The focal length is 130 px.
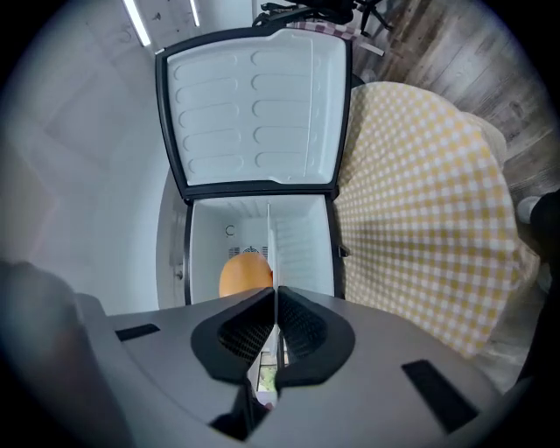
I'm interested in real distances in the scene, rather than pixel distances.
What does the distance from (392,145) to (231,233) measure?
608 millimetres

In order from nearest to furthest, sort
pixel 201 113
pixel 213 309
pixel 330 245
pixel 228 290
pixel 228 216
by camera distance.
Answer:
pixel 213 309 < pixel 228 290 < pixel 201 113 < pixel 330 245 < pixel 228 216

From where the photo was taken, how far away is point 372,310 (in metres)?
0.060

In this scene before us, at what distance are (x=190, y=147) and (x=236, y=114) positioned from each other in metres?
0.143

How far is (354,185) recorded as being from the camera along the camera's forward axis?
0.311 m

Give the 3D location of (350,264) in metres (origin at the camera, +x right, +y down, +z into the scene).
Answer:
(0.200, 0.122, 0.341)

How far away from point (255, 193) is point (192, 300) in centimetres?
37.0

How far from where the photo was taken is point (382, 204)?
0.734 feet

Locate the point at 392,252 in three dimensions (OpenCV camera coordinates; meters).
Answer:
(0.210, 0.057, 0.200)

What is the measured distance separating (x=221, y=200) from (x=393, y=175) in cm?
43.5

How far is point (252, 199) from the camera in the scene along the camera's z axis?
0.398 meters

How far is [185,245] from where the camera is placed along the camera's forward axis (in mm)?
351

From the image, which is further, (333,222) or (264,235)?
(264,235)

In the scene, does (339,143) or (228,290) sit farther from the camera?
(339,143)

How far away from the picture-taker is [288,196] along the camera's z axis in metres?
0.400

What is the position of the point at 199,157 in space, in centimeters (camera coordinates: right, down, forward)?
(-20.8, -16.5, 29.0)

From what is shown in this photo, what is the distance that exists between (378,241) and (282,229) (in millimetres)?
398

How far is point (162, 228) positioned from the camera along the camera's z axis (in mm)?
1159

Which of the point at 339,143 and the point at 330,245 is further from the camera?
the point at 330,245

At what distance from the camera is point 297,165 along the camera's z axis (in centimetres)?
32.5

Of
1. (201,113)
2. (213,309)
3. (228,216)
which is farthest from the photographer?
(228,216)

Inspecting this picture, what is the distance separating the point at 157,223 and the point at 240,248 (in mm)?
1238

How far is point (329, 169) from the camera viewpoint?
12.06 inches
